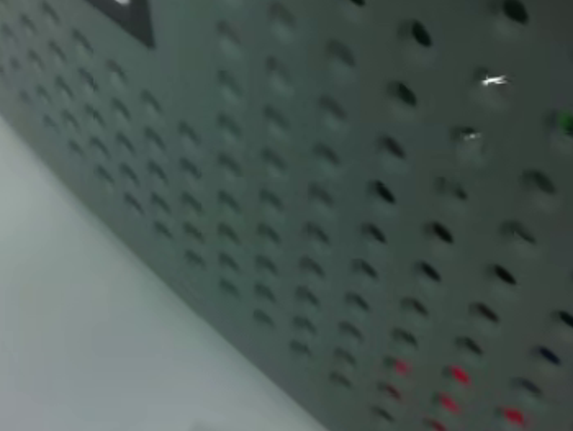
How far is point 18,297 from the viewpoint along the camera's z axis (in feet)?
0.798

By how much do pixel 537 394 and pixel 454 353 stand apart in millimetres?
14

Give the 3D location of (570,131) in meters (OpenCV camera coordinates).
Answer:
(0.030, -0.009, 0.110)

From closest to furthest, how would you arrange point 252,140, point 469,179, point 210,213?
point 469,179, point 252,140, point 210,213

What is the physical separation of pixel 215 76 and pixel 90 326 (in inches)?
4.11

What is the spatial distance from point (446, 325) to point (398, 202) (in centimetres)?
2.4

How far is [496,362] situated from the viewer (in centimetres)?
14.9

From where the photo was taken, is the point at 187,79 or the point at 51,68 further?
the point at 51,68

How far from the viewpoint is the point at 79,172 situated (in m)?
0.231

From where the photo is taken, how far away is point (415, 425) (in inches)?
7.15

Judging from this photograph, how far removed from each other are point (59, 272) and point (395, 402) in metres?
0.104

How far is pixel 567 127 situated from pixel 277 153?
5.5 cm

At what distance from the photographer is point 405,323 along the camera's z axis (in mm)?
161

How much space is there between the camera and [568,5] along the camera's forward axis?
98 millimetres

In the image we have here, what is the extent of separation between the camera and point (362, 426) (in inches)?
7.90

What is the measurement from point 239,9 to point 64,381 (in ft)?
0.406

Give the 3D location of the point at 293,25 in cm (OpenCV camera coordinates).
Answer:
(0.1, -2.5, 13.1)

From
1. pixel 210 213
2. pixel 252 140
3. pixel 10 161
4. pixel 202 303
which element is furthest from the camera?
pixel 10 161

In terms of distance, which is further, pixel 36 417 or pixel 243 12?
pixel 36 417

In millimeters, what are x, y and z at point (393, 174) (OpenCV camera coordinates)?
(15, -6, 137)

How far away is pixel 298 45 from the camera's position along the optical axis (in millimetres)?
133

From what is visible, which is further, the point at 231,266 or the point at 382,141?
the point at 231,266

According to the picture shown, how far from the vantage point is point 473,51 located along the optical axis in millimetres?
111
